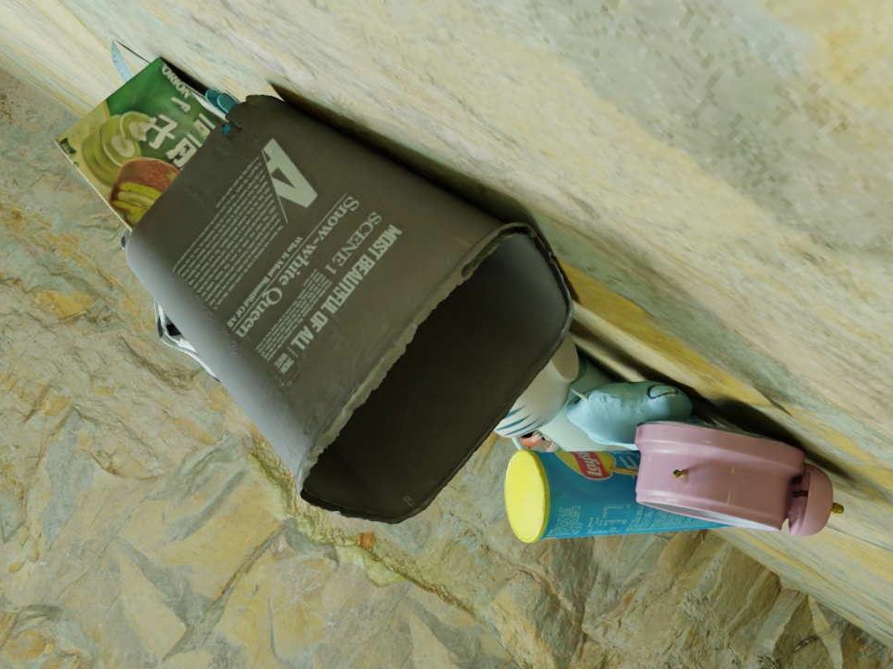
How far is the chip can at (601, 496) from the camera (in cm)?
69.4
